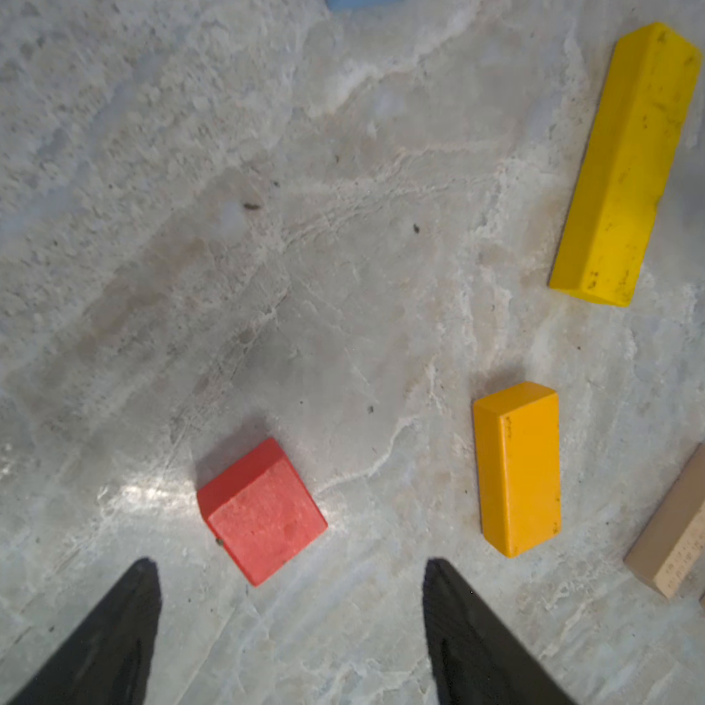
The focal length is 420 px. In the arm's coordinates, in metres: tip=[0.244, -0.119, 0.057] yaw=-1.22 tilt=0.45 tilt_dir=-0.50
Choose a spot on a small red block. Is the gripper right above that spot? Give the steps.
Small red block: at (259, 508)
Where the gripper would land: (258, 498)
Error right in the image ~ 0.000 m
Error up in the image ~ -0.003 m
Image right, in the arm's axes = (cos(yaw), sin(yaw)) = (cos(-1.22), sin(-1.22)) = (0.344, -0.939)
Image up, in the arm's axes = (-sin(yaw), cos(yaw)) = (0.939, 0.344)
Move = error right * image right + error up * image up = 0.000 * (0.344, -0.939) + (-0.003) * (0.939, 0.344) = (-0.003, -0.001) m
New position = tip + move = (0.244, -0.119) + (-0.003, -0.001) = (0.241, -0.120) m
Distance to move = sqrt((-0.003)**2 + (-0.001)**2) = 0.003 m
Lined up (within 0.02 m)? 0.003 < 0.02, so yes
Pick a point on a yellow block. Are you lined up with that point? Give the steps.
Yellow block: at (659, 60)
Where the gripper would land: (258, 498)
Error right in the image ~ 0.148 m
Error up in the image ~ 0.129 m
Image right, in the arm's axes = (cos(yaw), sin(yaw)) = (cos(-1.22), sin(-1.22)) = (0.344, -0.939)
Image up, in the arm's axes = (-sin(yaw), cos(yaw)) = (0.939, 0.344)
Move = error right * image right + error up * image up = 0.148 * (0.344, -0.939) + 0.129 * (0.939, 0.344) = (0.172, -0.095) m
New position = tip + move = (0.244, -0.119) + (0.172, -0.095) = (0.416, -0.214) m
Distance to move = sqrt(0.172**2 + (-0.095)**2) = 0.196 m
Lined up (within 0.02 m)? 0.196 >= 0.02, so no
